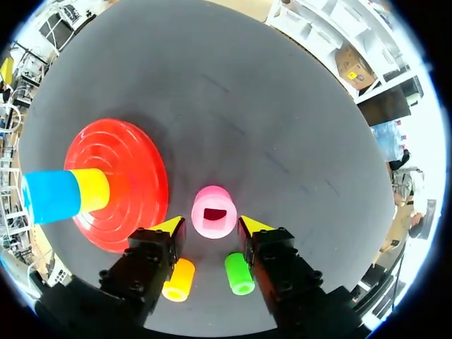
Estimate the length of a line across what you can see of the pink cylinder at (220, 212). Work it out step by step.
Actual span ≈ 3.4 cm
Endpoints: (191, 212), (236, 212)
Span in the image = 236 − 191 = 45 px
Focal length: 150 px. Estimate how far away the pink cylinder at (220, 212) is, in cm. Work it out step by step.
Distance = focal length × actual span / span in the image = 150 × 3.4 / 45 = 11.3 cm
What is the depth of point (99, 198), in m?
0.116
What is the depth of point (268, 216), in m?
0.164
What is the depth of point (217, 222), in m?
0.110
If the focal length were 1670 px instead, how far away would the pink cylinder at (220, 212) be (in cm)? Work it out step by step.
Distance = focal length × actual span / span in the image = 1670 × 3.4 / 45 = 126.2 cm
